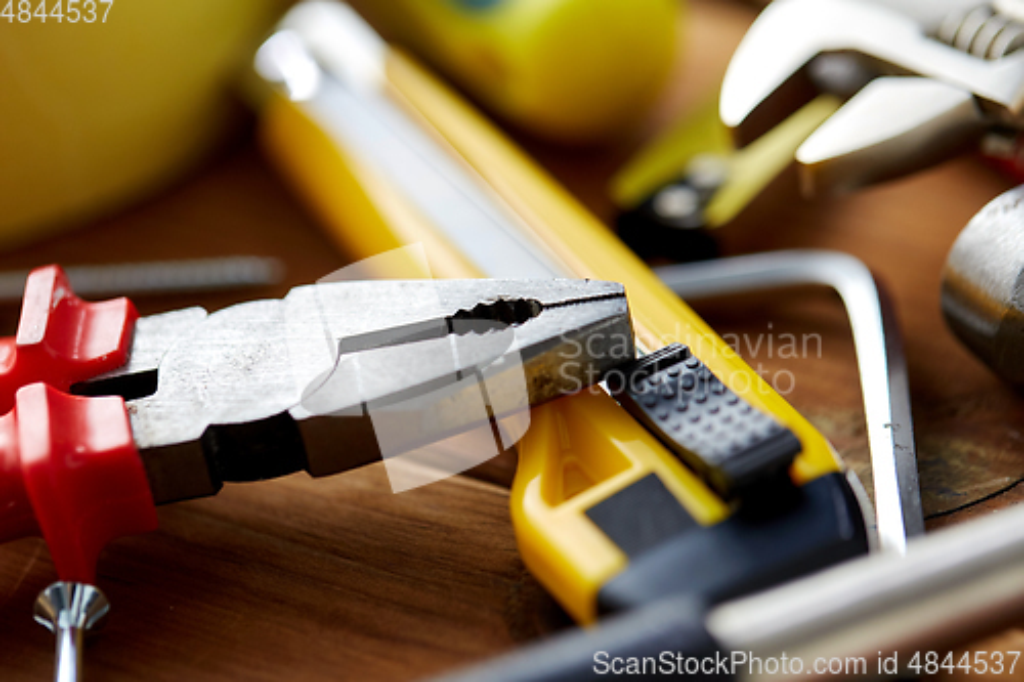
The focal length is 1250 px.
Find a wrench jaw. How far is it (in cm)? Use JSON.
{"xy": [889, 134], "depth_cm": 16.7}
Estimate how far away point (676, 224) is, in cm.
19.4
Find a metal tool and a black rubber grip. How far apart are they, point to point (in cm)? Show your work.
Metal tool: at (867, 357), depth ≈ 16.5 cm
Black rubber grip: at (705, 420), depth ≈ 13.9 cm
Offset across the image ≈ 2.6 cm
Depth offset = 16.5 − 13.9 = 2.6 cm
Distance = √(offset across the image² + depth offset²) = √(2.6² + 2.6²) = 3.7 cm
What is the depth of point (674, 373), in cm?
14.6
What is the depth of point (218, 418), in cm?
14.0
